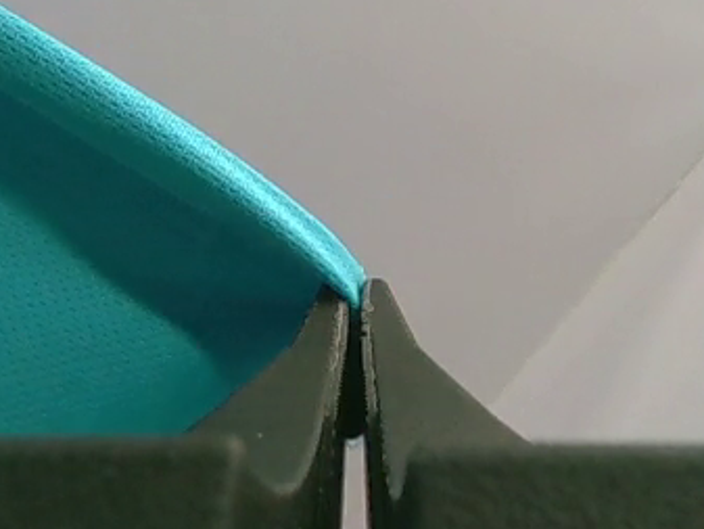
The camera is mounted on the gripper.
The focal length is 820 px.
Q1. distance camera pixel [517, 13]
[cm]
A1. 91.5 cm

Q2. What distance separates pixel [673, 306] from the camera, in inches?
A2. 38.2 in

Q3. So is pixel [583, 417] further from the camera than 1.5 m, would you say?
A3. no

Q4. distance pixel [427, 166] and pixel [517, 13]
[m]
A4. 0.202 m

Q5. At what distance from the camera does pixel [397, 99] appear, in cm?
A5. 90.8 cm

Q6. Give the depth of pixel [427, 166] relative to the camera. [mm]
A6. 947 mm

